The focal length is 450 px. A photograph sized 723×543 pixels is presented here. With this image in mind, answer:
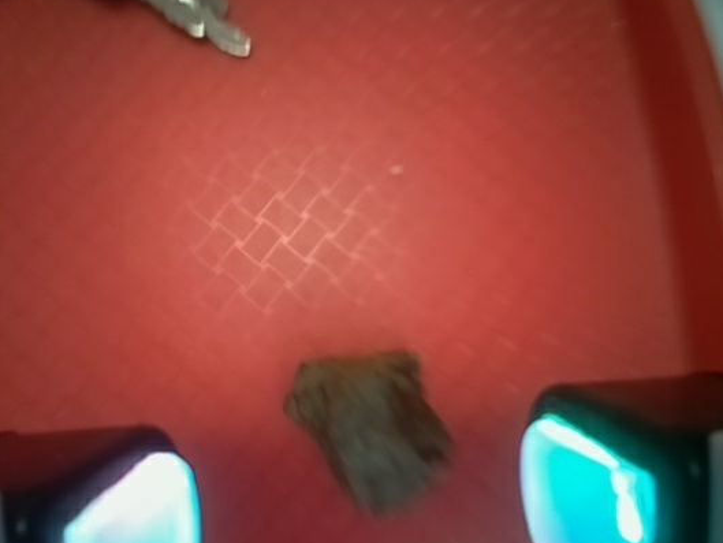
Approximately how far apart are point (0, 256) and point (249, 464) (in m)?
0.082

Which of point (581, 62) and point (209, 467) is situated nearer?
point (209, 467)

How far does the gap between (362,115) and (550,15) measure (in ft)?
0.212

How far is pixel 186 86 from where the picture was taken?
0.388 ft

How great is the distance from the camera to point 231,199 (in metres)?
0.115

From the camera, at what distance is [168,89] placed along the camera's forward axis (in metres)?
0.118

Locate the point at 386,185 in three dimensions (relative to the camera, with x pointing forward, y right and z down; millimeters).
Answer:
(118, 6, -22)

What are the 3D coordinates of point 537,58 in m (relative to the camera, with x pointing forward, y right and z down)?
(0.127, 0.050, -0.060)

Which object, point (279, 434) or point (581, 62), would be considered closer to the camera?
point (279, 434)

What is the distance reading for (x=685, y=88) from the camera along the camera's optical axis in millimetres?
118

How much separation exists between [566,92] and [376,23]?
0.184 feet

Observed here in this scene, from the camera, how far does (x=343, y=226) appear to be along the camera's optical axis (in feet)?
0.378

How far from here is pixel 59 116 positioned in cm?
11.5

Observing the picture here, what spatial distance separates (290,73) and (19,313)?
0.304 feet

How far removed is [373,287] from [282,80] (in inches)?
2.37

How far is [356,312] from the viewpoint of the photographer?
0.112 metres

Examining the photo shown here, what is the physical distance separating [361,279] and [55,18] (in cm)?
11.2

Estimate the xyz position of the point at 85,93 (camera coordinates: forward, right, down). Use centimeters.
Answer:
(11.6, -7.3, -4.7)

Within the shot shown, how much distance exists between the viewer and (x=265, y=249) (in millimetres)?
113

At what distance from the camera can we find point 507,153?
4.79 inches
